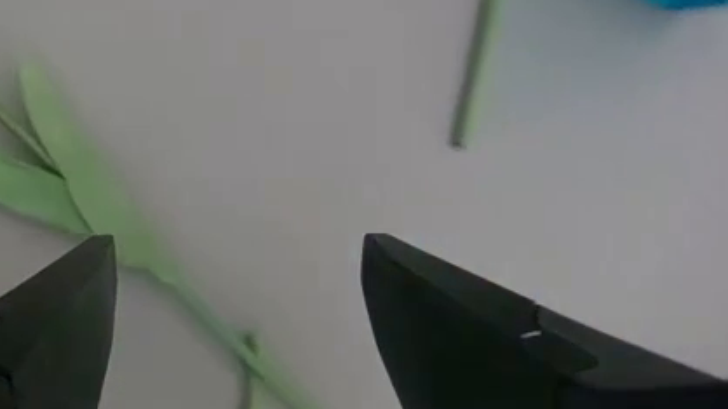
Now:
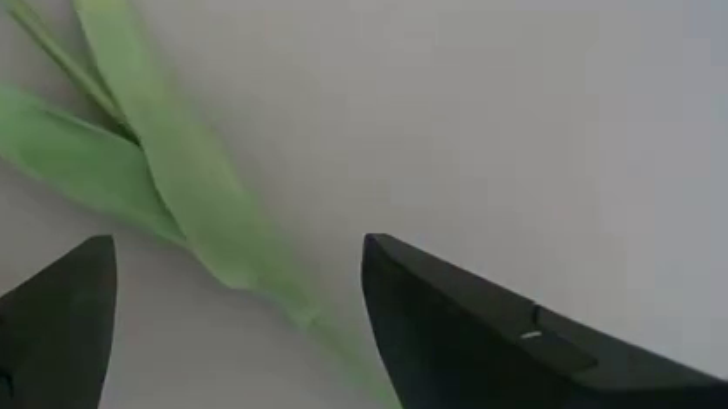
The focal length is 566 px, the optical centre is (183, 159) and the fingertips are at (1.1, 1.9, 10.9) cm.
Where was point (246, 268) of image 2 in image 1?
[140, 253]
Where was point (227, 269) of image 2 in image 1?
[127, 254]
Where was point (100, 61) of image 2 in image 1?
[36, 126]
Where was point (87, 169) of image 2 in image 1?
[30, 194]
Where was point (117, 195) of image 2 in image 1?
[48, 208]
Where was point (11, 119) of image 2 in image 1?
out of view
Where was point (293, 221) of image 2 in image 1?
[174, 226]
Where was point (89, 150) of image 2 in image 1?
[30, 182]
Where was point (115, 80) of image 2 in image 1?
[47, 138]
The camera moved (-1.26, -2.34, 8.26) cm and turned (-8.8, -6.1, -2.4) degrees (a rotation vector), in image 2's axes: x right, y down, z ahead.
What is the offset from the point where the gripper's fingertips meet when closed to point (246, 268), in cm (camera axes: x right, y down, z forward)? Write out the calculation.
Match in image 1: (140, 253)
Lens distortion: small
With the camera's turn undone = (140, 253) rotated by (8.8, 6.1, 2.4) degrees = (199, 164)
Shift in y = 164 - 268 = -104 px
Pixels from centre = 164 - 159 = 5 px
Depth = (focal length * move down - pixels from centre * move ahead) / shift = (566 * (-2.34) - 5 * 8.26) / (-104) = (-1324.44 - 41.3) / (-104) = -1365.74 / (-104) = 13.1 cm
Right of the camera = (x - centre x) * depth / focal length = (246 - 183) * 13.1 / 566 = 1.5 cm
Down from the camera = (y - centre y) * depth / focal length = (268 - 159) * 13.1 / 566 = 2.5 cm
Offset = (right, down, depth) - fingertips = (1.5, 2.5, 13.1) - (1.1, 1.9, 10.9) = (0.4, 0.6, 2.2) cm
Between the fingers? no
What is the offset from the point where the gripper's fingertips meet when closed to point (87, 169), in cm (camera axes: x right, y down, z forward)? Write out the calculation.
Match in image 1: (30, 194)
Lens distortion: small
With the camera's turn undone = (30, 194) rotated by (8.8, 6.1, 2.4) degrees = (93, 102)
Shift in y = 102 - 169 = -67 px
Pixels from centre = 102 - 159 = -57 px
Depth = (focal length * move down - pixels from centre * move ahead) / shift = (566 * (-2.34) - (-57) * 8.26) / (-67) = (-1324.44 - (-470.82)) / (-67) = -853.62 / (-67) = 12.7 cm
Right of the camera = (x - centre x) * depth / focal length = (87 - 183) * 12.7 / 566 = -2.2 cm
Down from the camera = (y - centre y) * depth / focal length = (169 - 159) * 12.7 / 566 = 0.2 cm
Offset = (right, down, depth) - fingertips = (-2.2, 0.2, 12.7) - (1.1, 1.9, 10.9) = (-3.3, -1.7, 1.8) cm
Between the fingers? no
